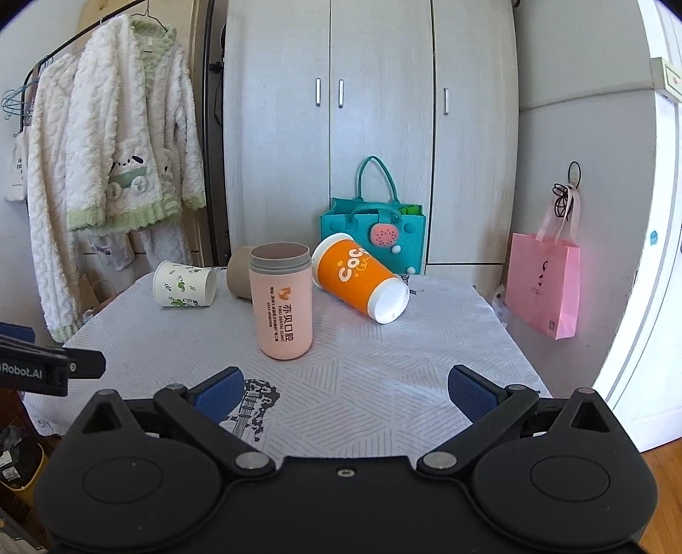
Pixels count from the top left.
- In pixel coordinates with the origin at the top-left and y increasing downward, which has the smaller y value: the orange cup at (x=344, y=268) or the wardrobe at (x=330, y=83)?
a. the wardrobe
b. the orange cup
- a. the wardrobe
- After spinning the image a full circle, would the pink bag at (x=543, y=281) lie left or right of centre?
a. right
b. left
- a. right
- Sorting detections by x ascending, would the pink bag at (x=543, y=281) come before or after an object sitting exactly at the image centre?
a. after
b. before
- a. after
